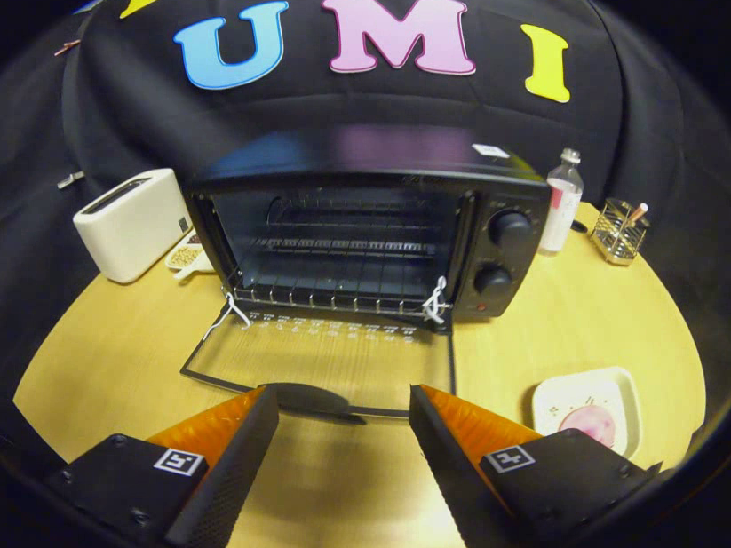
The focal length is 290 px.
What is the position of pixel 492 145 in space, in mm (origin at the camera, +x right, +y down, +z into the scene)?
(147, -165, 277)

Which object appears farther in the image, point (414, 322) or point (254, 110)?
point (254, 110)

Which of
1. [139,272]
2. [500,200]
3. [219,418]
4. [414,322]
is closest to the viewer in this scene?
[219,418]

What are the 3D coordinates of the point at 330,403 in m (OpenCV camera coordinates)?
(-0.030, 0.140, 0.247)

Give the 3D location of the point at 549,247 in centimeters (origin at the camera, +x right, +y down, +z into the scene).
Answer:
(30.0, -4.9, 40.5)

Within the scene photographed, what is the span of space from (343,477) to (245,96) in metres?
0.88

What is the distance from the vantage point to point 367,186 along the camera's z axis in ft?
0.69

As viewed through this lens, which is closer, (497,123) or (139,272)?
(139,272)

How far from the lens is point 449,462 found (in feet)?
0.25

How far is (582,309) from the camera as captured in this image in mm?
314

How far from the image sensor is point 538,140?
0.64 m

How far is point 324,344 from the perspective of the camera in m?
0.32

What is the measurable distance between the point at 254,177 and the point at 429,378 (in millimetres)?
271

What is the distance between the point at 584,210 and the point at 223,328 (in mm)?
775

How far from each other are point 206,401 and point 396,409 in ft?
0.67

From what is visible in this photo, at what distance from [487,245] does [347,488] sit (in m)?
0.28

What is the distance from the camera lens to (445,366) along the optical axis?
28.3 cm

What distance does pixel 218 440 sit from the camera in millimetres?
80

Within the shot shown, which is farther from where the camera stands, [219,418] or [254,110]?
[254,110]

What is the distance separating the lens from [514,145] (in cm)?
66.3

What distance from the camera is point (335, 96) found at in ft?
1.95

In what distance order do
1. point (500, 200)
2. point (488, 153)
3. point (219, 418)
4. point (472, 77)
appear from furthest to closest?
point (472, 77)
point (488, 153)
point (500, 200)
point (219, 418)

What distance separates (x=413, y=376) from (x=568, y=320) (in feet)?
0.72
